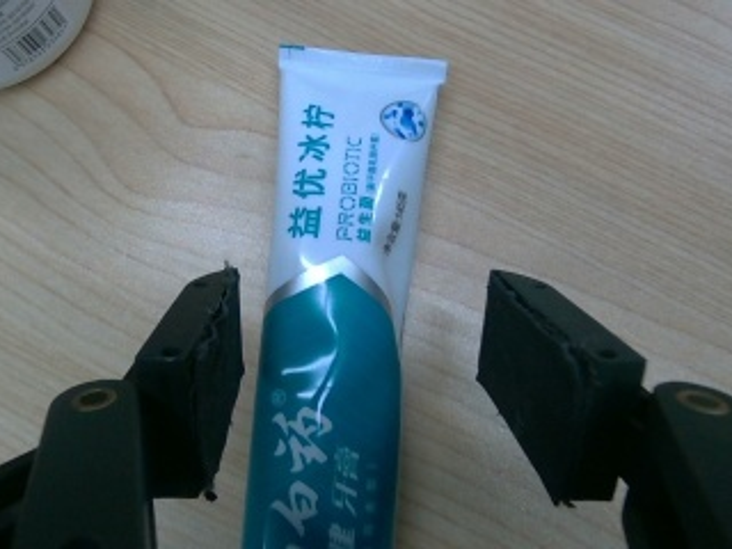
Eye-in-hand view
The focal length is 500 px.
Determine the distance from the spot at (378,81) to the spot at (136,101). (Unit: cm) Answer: 7.1 centimeters.
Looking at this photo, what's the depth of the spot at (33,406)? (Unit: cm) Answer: 12.2 centimeters.
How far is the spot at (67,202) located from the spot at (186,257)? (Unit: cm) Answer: 3.9 centimeters.
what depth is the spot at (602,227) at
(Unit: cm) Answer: 14.0 centimeters.
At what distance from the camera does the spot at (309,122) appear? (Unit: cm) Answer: 12.6 centimeters.
